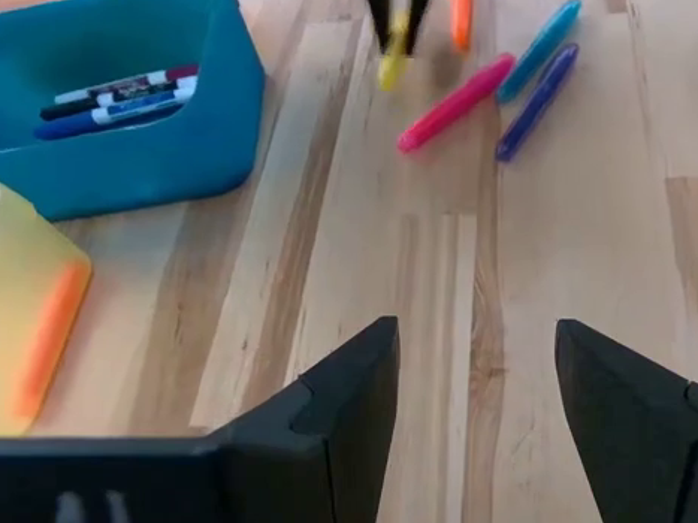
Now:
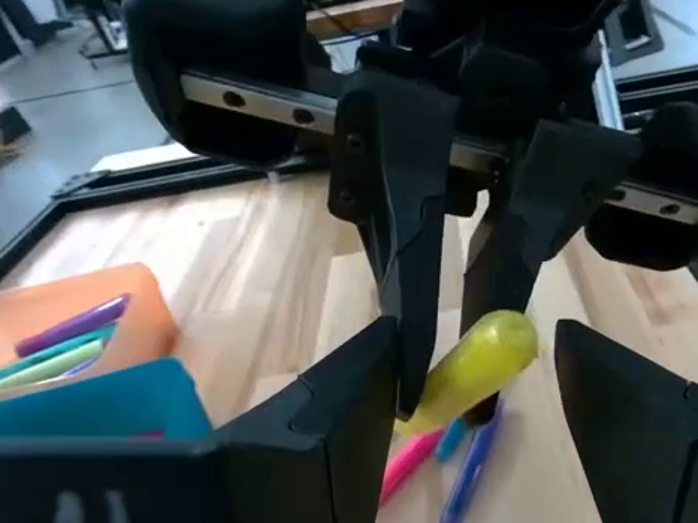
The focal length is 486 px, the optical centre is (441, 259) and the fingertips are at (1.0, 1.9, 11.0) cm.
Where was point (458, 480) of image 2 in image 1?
[520, 112]
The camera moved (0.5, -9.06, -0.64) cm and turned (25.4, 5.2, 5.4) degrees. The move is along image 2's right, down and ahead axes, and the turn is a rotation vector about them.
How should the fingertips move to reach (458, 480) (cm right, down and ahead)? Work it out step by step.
In image 1: (520, 112)
Lens distortion: small
Corrected for the turn = (520, 112) rotated by (-25.4, -5.2, -5.4) degrees = (469, 328)
Shift in y = 328 - 480 = -152 px
Pixels from centre = 328 - 259 = 69 px
Depth = (focal length * move down - pixels from centre * move ahead) / shift = (486 * (-9.06) - 69 * (-0.64)) / (-152) = (-4403.16 - (-44.16)) / (-152) = -4359 / (-152) = 28.7 cm
Right of the camera = (x - centre x) * depth / focal length = (458 - 441) * 28.7 / 486 = 1.0 cm
Down from the camera = (y - centre y) * depth / focal length = (480 - 259) * 28.7 / 486 = 13.1 cm
Offset = (right, down, depth) - fingertips = (1.0, 13.1, 28.7) - (1.0, 1.9, 11.0) = (0.0, 11.2, 17.7) cm
Between the fingers? no
